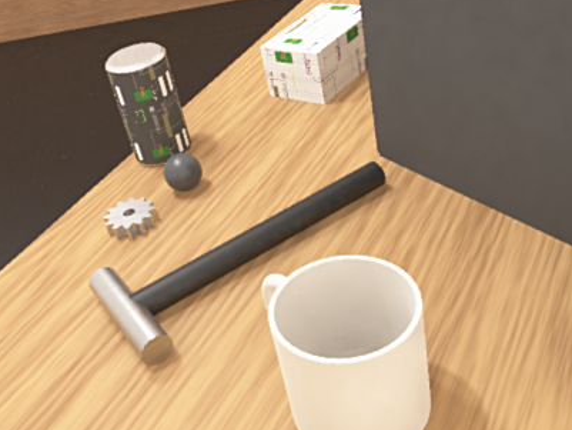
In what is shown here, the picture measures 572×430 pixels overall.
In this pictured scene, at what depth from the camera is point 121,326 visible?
0.548m

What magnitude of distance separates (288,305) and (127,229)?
0.259 meters

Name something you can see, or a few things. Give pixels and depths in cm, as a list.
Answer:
- mug [351, 325]: 49.9 cm
- hammer [218, 263]: 59.0 cm
- can [149, 103]: 73.0 cm

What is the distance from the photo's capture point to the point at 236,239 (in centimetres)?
60.4

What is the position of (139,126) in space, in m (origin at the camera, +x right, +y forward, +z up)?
(-0.158, 0.746, 0.095)

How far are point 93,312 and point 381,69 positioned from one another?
1.098 feet

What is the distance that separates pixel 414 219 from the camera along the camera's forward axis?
0.628m

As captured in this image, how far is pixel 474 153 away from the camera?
605mm

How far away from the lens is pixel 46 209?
7.882 feet

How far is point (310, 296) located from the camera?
476 mm

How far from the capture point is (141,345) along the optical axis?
523 mm

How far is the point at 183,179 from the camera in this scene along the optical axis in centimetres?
70.2

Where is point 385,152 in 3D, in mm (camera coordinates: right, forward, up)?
(97, 707, 62)
